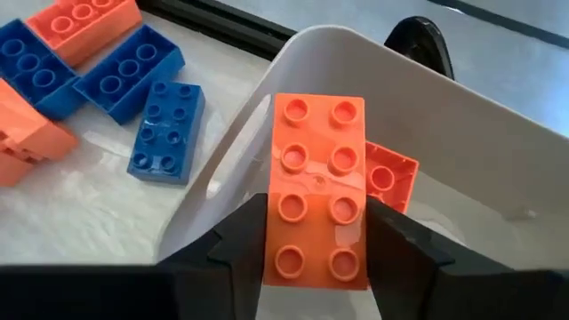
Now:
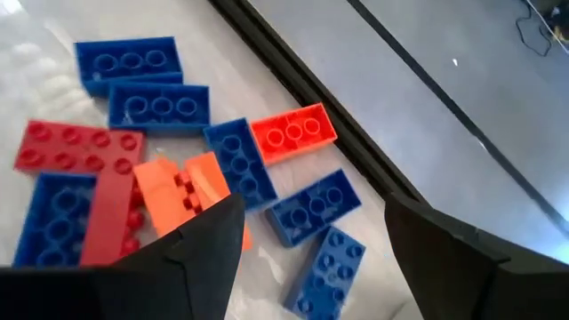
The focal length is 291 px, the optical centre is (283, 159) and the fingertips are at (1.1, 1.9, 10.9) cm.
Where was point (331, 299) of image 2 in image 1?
[165, 142]
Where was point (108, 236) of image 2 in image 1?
out of view
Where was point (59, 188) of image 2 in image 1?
out of view
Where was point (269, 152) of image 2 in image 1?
[59, 39]
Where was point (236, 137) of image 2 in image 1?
[16, 40]
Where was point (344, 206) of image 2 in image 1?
[159, 57]
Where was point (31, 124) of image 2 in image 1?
out of view
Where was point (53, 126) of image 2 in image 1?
out of view
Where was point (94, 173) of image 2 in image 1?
out of view
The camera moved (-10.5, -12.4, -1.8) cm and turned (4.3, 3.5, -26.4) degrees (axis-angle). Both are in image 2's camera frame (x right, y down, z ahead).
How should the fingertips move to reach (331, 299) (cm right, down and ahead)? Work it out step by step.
Same point in image 1: (165, 142)
Lens distortion: small
Corrected for the turn = (165, 142) rotated by (-4.3, -3.5, 26.4) degrees = (161, 107)
Shift in y = 107 − 299 = -192 px
Pixels from centre = 107 − 159 = -52 px
Depth = (focal length × move down − pixels from centre × move ahead) ÷ shift = (291 × (-12.4) − (-52) × (-1.8)) ÷ (-192) = (-3608.4 − 93.6) ÷ (-192) = -3702 ÷ (-192) = 19.3 cm
Right of the camera = (x − centre x) × depth ÷ focal length = (331 − 283) × 19.3 ÷ 291 = 3.2 cm
Down from the camera = (y − centre y) × depth ÷ focal length = (299 − 159) × 19.3 ÷ 291 = 9.3 cm
From the fingertips = (right, down, depth) − fingertips = (3.2, 9.3, 19.3) − (1.1, 1.9, 10.9) = (2.1, 7.4, 8.4) cm
Between the fingers? no
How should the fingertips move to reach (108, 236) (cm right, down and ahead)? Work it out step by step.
Same point in image 1: out of view, so can't triangulate
Estimated depth ≈ 15.7 cm
Right of the camera ≈ -9.6 cm
Down from the camera ≈ 4.2 cm
From the fingertips = (right, down, depth) − fingertips = (-9.6, 4.2, 15.7) − (1.1, 1.9, 10.9) = (-10.7, 2.3, 4.8) cm
Between the fingers? no
